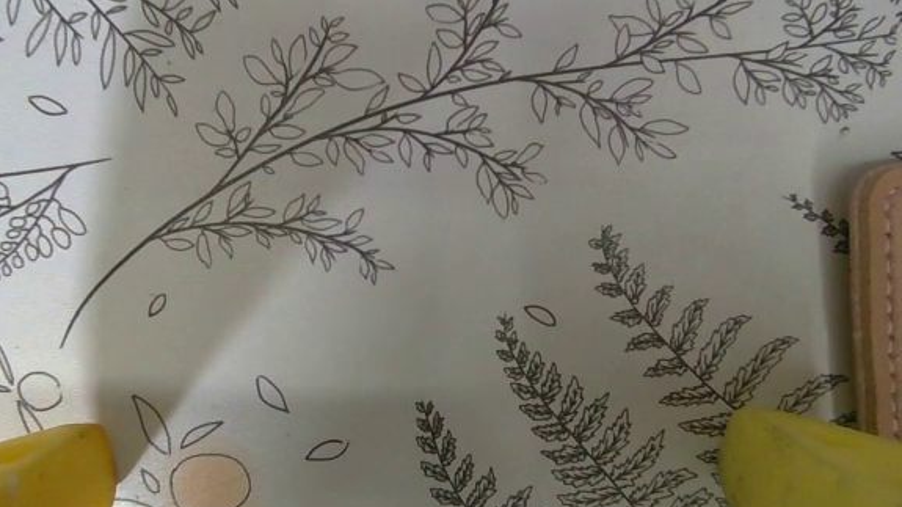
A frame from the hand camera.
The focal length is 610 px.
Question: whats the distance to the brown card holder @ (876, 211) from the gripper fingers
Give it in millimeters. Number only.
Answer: 73

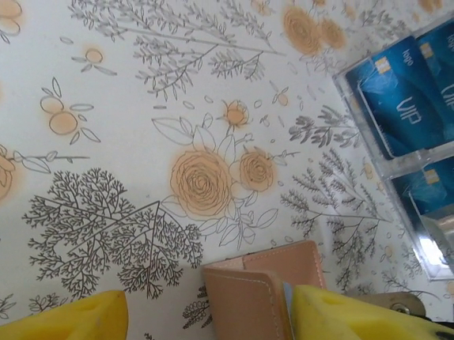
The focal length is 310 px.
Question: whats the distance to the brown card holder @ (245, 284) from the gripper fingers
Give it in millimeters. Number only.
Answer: 30

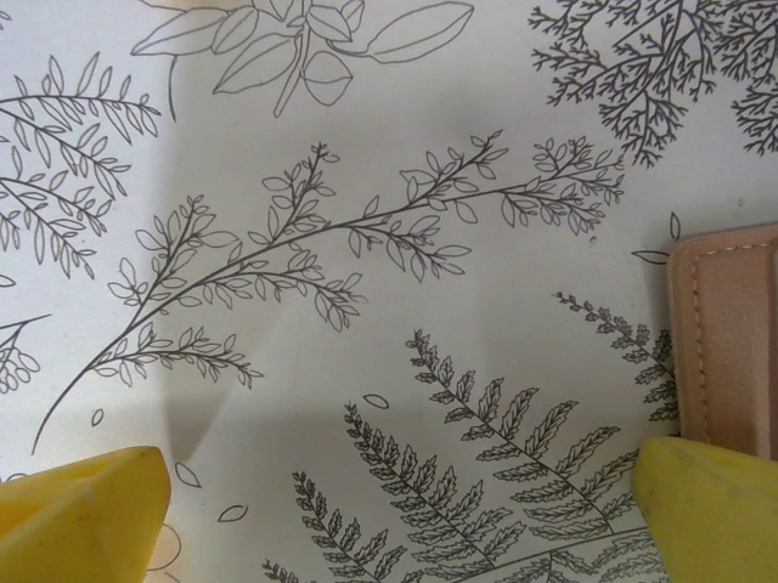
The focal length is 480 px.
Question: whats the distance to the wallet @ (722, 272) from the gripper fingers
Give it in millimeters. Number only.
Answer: 70

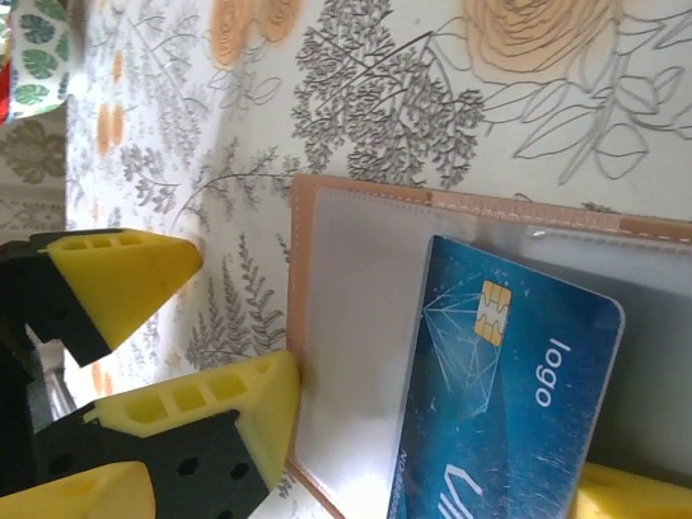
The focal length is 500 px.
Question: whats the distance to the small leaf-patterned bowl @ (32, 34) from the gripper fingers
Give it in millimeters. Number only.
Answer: 434

